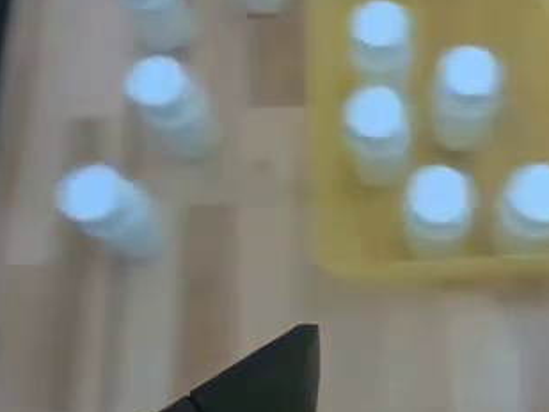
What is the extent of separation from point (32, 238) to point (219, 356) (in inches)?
6.15

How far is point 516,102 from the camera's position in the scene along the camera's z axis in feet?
1.324

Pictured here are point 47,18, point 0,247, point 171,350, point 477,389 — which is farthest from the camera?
point 47,18

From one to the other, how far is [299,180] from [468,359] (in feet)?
0.550

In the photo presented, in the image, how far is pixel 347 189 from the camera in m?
0.403

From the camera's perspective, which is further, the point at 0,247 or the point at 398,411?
the point at 0,247

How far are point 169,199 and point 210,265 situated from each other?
58 millimetres

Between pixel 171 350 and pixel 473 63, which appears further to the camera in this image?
pixel 171 350

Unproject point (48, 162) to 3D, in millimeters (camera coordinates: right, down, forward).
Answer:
(-156, -30, 454)

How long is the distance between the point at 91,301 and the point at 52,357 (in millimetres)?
42

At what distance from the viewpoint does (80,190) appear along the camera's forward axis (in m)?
0.357

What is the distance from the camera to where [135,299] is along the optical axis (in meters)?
0.402

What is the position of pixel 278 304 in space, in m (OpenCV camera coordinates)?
(0.003, 0.065, 0.382)

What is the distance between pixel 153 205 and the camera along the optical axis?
42.5 cm

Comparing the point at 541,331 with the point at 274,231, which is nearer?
the point at 541,331

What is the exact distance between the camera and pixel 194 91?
1.272ft

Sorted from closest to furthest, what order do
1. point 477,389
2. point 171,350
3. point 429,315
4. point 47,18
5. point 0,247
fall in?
point 477,389 → point 429,315 → point 171,350 → point 0,247 → point 47,18

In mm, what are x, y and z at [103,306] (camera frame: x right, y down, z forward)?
(-109, 67, 405)

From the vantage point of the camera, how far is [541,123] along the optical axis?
39.4 cm

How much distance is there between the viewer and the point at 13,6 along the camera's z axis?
0.515 meters

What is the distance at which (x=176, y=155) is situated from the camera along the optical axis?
1.403 ft

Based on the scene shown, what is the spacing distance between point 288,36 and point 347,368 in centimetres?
25.5

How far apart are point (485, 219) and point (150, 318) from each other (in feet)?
0.759
